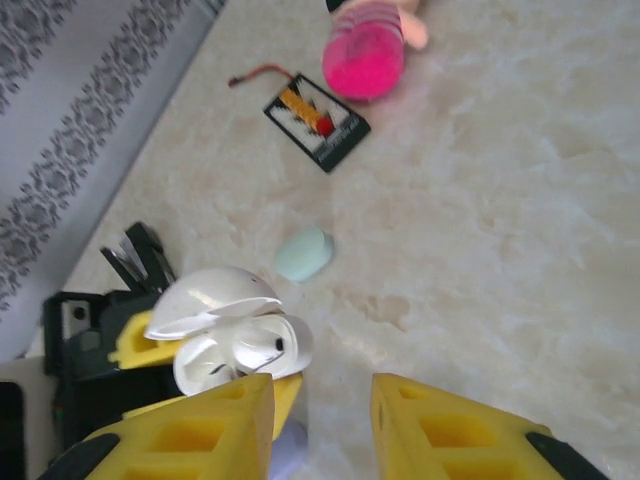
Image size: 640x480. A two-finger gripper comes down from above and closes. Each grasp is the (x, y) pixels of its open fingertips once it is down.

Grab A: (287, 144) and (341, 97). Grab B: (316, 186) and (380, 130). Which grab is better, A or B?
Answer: A

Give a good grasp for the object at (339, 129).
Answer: [[287, 149], [341, 93]]

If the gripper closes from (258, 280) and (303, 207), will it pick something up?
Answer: No

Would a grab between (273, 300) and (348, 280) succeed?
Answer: No

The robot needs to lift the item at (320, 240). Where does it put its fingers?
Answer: [[292, 231], [324, 290]]

